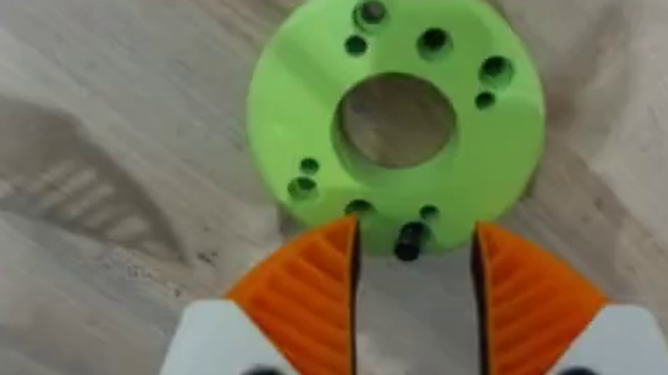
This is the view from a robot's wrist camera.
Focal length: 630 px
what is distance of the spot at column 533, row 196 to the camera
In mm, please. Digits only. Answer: 211
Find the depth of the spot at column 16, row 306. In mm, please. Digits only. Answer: 257
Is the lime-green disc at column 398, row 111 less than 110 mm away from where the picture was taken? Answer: No
